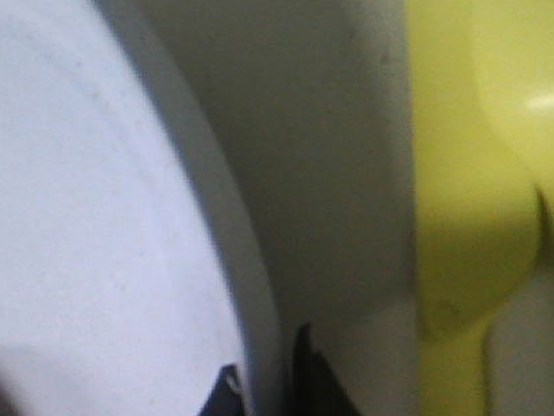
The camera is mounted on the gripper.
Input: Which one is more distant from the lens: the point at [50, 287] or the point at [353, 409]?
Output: the point at [50, 287]
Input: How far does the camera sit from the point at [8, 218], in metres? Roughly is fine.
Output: about 0.16 metres
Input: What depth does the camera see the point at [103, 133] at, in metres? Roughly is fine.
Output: about 0.13 metres
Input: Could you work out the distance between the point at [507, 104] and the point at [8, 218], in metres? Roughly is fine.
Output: about 0.11 metres
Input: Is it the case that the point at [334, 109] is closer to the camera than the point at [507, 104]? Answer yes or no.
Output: no
